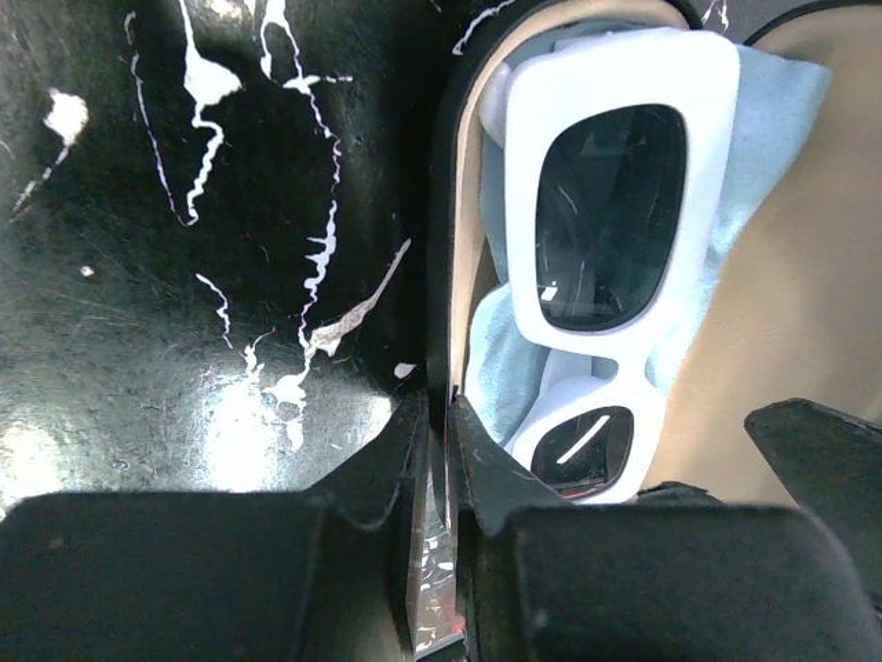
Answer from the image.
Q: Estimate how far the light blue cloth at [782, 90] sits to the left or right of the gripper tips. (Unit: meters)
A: 0.065 meters right
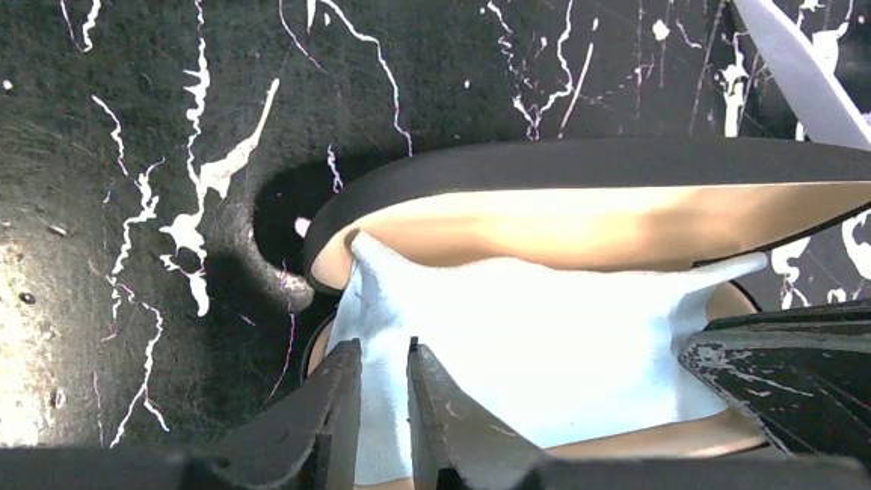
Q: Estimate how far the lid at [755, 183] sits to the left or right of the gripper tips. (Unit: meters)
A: 0.077 meters right
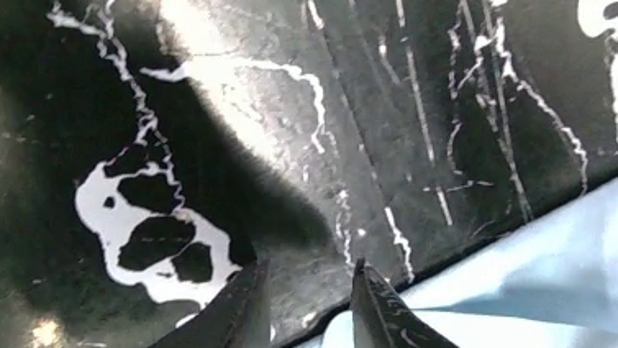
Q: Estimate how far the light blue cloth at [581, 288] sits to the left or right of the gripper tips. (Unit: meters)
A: 0.083 meters right
